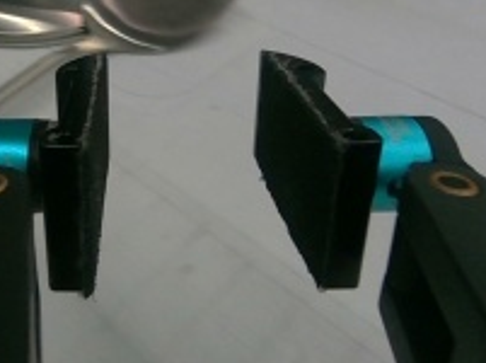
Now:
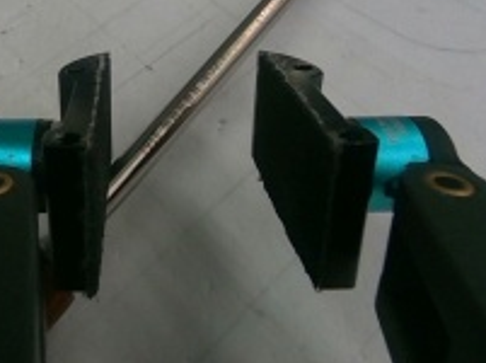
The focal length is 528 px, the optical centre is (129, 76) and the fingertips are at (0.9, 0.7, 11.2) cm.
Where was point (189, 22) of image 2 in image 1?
[4, 89]
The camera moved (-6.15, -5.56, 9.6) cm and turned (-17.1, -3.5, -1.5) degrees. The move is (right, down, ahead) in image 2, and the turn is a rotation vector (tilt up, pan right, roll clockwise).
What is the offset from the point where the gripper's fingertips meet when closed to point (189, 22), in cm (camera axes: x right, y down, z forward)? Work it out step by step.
In image 1: (4, 89)
Lens distortion: small
Corrected for the turn = (4, 89) rotated by (17.1, 3.5, 1.5) degrees = (35, -74)
Disparity in x = 35 − 189 = -154 px
Pixels from centre = 35 − 129 = -94 px
Depth = (focal length × move right − pixels from centre × move ahead) / disparity = (528 × (-6.15) − (-94) × 9.6) / (-154) = (-3247.2 − (-902.4)) / (-154) = -2344.8 / (-154) = 15.2 cm
Right of the camera = (x − centre x) × depth / focal length = (189 − 129) × 15.2 / 528 = 1.7 cm
Down from the camera = (y − centre y) × depth / focal length = (22 − 76) × 15.2 / 528 = -1.6 cm
Offset = (right, down, depth) − fingertips = (1.7, -1.6, 15.2) − (0.9, 0.7, 11.2) = (0.8, -2.3, 4.0) cm
Is that point where the fingertips would close? no
